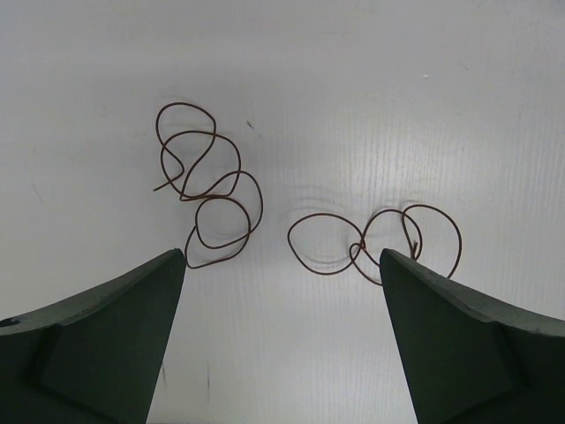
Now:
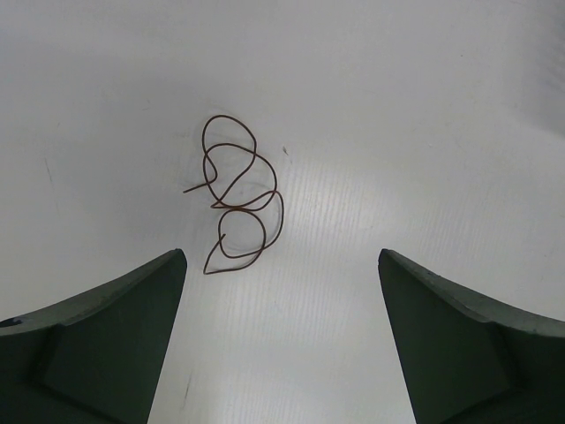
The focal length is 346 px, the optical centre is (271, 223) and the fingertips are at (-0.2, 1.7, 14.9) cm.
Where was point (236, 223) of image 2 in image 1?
[216, 212]
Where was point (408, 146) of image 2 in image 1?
[396, 84]
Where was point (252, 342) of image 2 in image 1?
[260, 329]
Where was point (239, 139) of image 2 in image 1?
[197, 123]
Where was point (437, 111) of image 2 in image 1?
[426, 31]
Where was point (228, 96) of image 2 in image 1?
[177, 81]
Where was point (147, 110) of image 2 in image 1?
[103, 116]
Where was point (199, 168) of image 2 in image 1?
[159, 162]
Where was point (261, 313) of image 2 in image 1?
[263, 299]
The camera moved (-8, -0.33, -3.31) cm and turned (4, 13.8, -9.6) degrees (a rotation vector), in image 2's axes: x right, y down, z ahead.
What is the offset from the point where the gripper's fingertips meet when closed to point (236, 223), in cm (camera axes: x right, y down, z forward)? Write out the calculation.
In image 1: (216, 212)
Lens distortion: small
Without the rotation = (216, 212) rotated by (-4, -13.8, 9.6) degrees = (127, 219)
Shift in x = 127 - 236 = -109 px
Pixels from centre = 127 - 271 = -144 px
Depth = (focal length × move right - pixels from centre × move ahead) / shift = (346 × (-8) - (-144) × (-3.31)) / (-109) = (-2768 - 476.64) / (-109) = -3244.64 / (-109) = 29.8 cm
Right of the camera = (x - centre x) × depth / focal length = (236 - 271) × 29.8 / 346 = -3.0 cm
Down from the camera = (y - centre y) × depth / focal length = (223 - 223) × 29.8 / 346 = 0.0 cm
From the fingertips = (right, down, depth) - fingertips = (-3.0, 0.0, 29.8) - (-0.2, 1.7, 14.9) = (-2.8, -1.7, 14.9) cm
Between the fingers? no
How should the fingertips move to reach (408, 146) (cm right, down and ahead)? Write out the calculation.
In image 1: (396, 84)
Lens distortion: small
Without the rotation = (396, 84) rotated by (-4, -13.8, 9.6) degrees = (324, 133)
Shift in x = 324 - 408 = -84 px
Pixels from centre = 324 - 271 = 53 px
Depth = (focal length × move right - pixels from centre × move ahead) / shift = (346 × (-8) - 53 × (-3.31)) / (-84) = (-2768 - (-175.43)) / (-84) = -2592.57 / (-84) = 30.9 cm
Right of the camera ≈ 12.5 cm
Down from the camera ≈ -7.1 cm
From the fingertips = (right, down, depth) - fingertips = (12.5, -7.1, 30.9) - (-0.2, 1.7, 14.9) = (12.7, -8.8, 16.0) cm
Between the fingers? no
